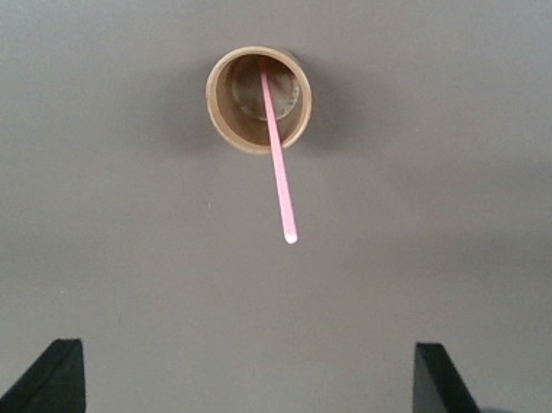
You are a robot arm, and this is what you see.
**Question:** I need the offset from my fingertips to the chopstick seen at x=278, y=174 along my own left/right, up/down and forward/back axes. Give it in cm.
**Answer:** right 0.4, up 1.4 and forward 24.3

